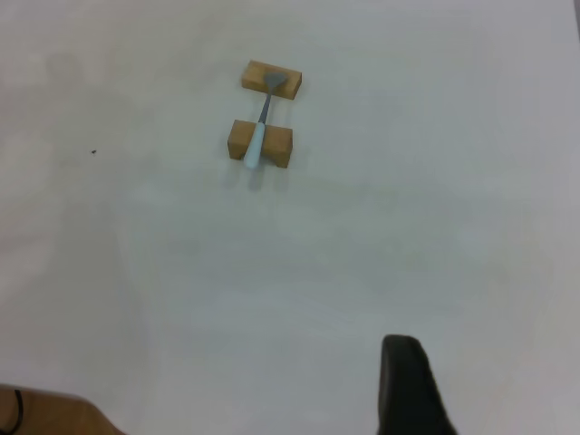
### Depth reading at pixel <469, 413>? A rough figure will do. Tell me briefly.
Approximately 0.43m.

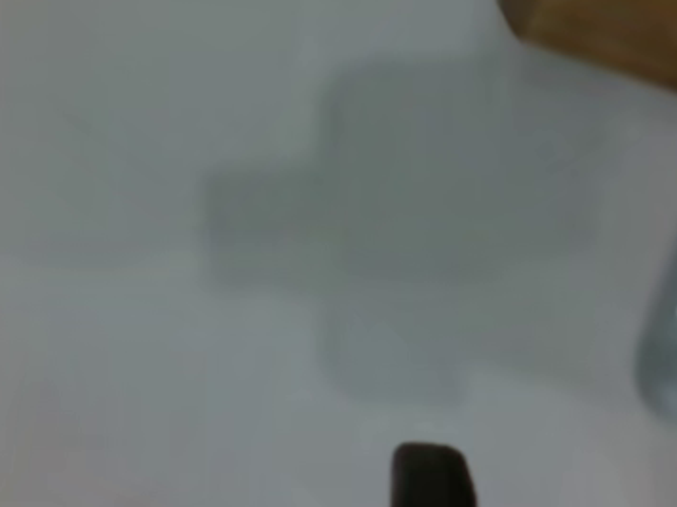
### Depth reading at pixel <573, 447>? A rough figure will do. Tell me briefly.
Approximately 0.20m.

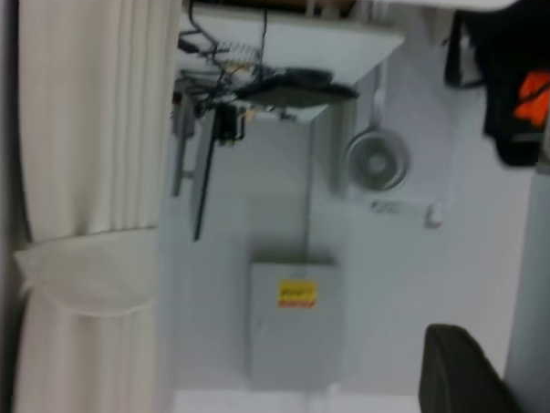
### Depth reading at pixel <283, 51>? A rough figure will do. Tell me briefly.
Approximately 1.36m.

